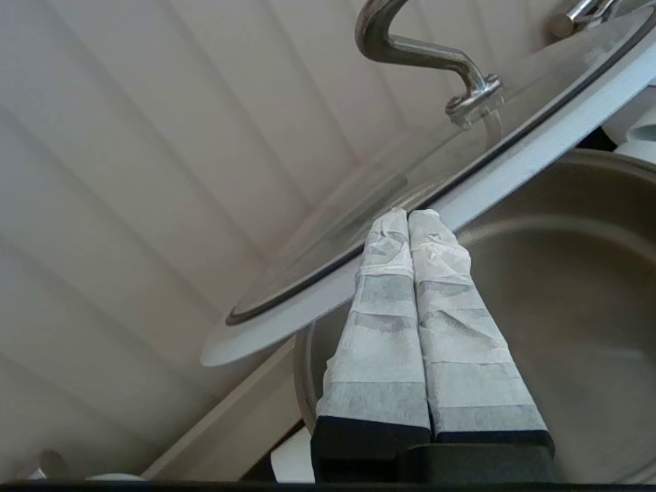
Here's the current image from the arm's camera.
### Can you tell how far pixel x=57, y=224 is from the camera, in inches? A rough figure will do.
16

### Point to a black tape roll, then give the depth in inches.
Not in view.

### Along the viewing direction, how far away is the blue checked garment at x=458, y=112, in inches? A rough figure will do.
Not in the image.

